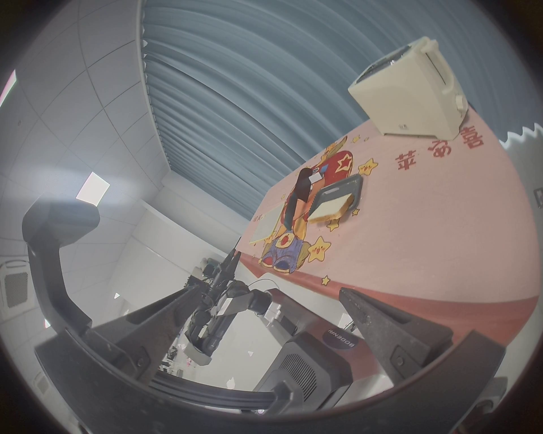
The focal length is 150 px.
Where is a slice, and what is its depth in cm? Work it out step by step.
Position in the image: (331, 207)
Edge pixels: (307, 219), (349, 204)
Size in pixels = √((349 − 307)² + (219 − 204)²) = 45 px
True size ≈ 10.0 cm
Depth = focal length × true size ÷ size in pixels = 150 × 10.0 ÷ 45 = 33.3 cm
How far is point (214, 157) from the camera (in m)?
2.10
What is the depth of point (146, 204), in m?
2.81
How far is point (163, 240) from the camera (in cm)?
332.3
